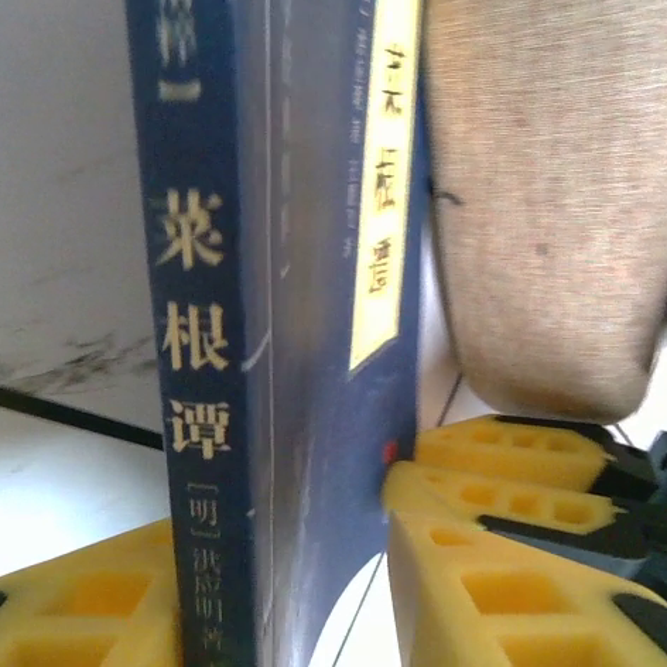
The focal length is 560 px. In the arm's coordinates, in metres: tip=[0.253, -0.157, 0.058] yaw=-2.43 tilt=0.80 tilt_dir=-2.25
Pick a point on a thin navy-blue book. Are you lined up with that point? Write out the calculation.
Thin navy-blue book: at (197, 342)
Going straight down, the gripper lands at: (153, 431)
Error right in the picture: about -0.027 m (measured in the arm's xy plane; from this camera angle, the point appears right of the landing spot)
Error up in the picture: about 0.045 m
Picture right, in the arm's axes = (cos(yaw), sin(yaw)) = (cos(-2.43), sin(-2.43)) = (-0.757, -0.653)
Picture up, in the arm's axes = (-sin(yaw), cos(yaw)) = (0.653, -0.757)
Move = error right * picture right + error up * picture up = -0.027 * (-0.757, -0.653) + 0.045 * (0.653, -0.757) = (0.050, -0.016) m
New position = tip + move = (0.253, -0.157) + (0.050, -0.016) = (0.303, -0.173) m
Distance to move = sqrt(0.050^2 + (-0.016)^2) = 0.052 m
Lined up (within 0.02 m)? 0.052 >= 0.02, so no
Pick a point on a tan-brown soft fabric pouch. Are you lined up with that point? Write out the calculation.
Tan-brown soft fabric pouch: at (557, 201)
Going straight down, the gripper lands at: (153, 431)
Error right in the picture: about 0.099 m
Error up in the picture: about 0.046 m
Picture right, in the arm's axes = (cos(yaw), sin(yaw)) = (cos(-2.43), sin(-2.43)) = (-0.757, -0.653)
Picture up, in the arm's axes = (-sin(yaw), cos(yaw)) = (0.653, -0.757)
Move = error right * picture right + error up * picture up = 0.099 * (-0.757, -0.653) + 0.046 * (0.653, -0.757) = (-0.045, -0.099) m
New position = tip + move = (0.253, -0.157) + (-0.045, -0.099) = (0.208, -0.256) m
Distance to move = sqrt((-0.045)^2 + (-0.099)^2) = 0.109 m
Lined up (within 0.02 m)? 0.109 >= 0.02, so no
